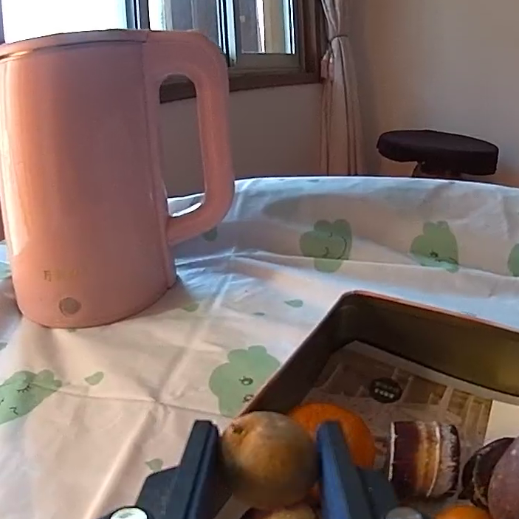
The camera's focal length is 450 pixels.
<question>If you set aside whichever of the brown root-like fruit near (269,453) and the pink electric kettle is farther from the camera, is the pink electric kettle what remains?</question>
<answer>No</answer>
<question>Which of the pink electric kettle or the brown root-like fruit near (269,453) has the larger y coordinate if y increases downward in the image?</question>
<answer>The brown root-like fruit</answer>
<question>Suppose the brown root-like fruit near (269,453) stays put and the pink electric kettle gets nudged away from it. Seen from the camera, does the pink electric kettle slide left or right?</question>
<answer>Left</answer>
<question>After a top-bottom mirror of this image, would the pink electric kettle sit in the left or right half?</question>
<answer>Left</answer>
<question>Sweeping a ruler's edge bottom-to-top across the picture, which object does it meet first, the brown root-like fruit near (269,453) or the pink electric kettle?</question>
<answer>The brown root-like fruit</answer>
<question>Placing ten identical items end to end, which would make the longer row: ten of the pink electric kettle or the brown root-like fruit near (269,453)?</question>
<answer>The pink electric kettle</answer>
